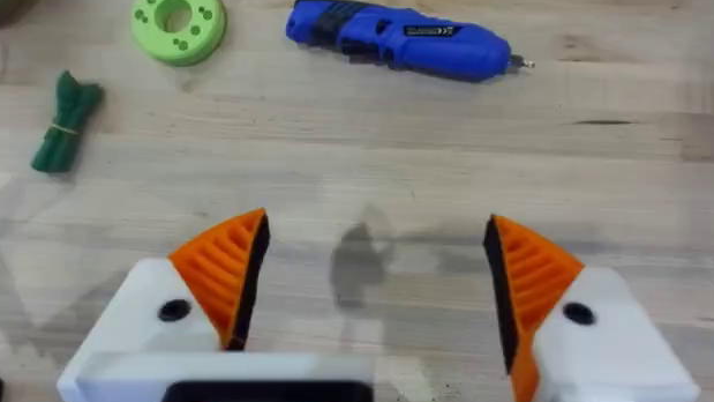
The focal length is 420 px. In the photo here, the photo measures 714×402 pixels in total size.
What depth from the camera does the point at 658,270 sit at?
37.0 cm

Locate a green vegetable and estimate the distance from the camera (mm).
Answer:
(66, 121), 414 mm

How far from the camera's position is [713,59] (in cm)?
38.4

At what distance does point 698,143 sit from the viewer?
37.8cm

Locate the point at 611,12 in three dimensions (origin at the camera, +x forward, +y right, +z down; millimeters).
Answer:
(397, 244, -181)

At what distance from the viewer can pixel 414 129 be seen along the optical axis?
0.402 metres

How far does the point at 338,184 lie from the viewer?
40.4 cm

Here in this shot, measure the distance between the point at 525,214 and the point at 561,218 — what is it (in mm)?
32

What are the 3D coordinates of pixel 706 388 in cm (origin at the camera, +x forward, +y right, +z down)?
(35.8, 30.0, 16.1)

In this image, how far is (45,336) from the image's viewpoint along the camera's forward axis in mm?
417

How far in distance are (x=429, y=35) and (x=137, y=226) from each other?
33.0 centimetres

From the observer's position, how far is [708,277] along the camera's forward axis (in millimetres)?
366

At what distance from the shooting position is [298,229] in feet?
1.324

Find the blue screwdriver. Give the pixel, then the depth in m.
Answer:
(393,37), 0.367 m

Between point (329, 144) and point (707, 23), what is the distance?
37.4 cm

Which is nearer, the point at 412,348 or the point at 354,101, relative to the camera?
the point at 412,348

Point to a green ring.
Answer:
[179, 21]

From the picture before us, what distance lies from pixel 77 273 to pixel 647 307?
20.99 inches

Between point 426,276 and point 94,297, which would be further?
point 94,297
